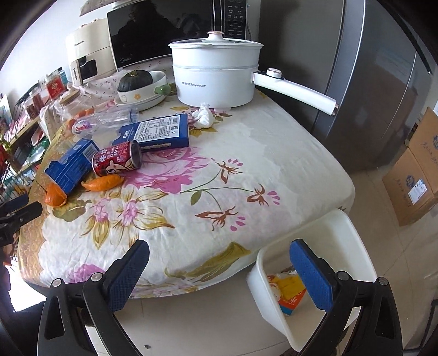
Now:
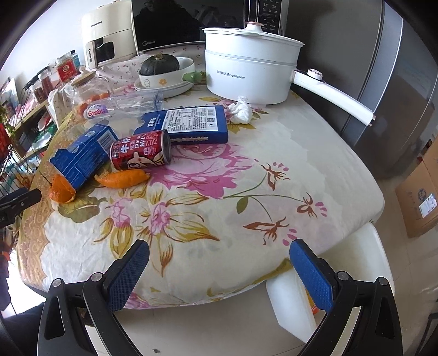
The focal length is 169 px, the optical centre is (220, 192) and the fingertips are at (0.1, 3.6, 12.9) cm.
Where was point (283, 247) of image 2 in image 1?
[230, 232]
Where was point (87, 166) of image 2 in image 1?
[75, 174]
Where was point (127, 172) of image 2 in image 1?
[105, 177]
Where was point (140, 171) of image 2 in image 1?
[116, 176]
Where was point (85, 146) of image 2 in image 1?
[73, 158]
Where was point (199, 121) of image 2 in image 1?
[164, 130]
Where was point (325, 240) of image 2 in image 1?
[276, 226]
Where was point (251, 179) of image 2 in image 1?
[206, 176]
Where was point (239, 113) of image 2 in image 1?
[201, 119]
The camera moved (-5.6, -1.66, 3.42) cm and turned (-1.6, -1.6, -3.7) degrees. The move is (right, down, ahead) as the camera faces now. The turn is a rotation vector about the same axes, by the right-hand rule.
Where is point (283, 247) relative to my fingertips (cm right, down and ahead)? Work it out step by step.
Same point in image 1: (230, 232)
Lens distortion: too large to triangulate
Depth ~ 17.6 cm
Right of the camera ~ 7.2 cm
Down from the camera ~ 6.3 cm
From the fingertips = (right, down, depth) - fingertips = (7.2, 6.3, 17.6) - (0.1, 3.6, 12.9) = (7.1, 2.7, 4.7) cm
Between the fingers? no
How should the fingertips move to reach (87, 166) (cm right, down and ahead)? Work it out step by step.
Same point in image 1: (75, 174)
Lens distortion: too large to triangulate
Depth ~ 20.6 cm
Right of the camera ~ -21.3 cm
Down from the camera ~ -4.2 cm
From the fingertips = (right, down, depth) - fingertips = (-21.3, -4.2, 20.6) - (0.1, 3.6, 12.9) = (-21.4, -7.8, 7.7) cm
Between the fingers? no
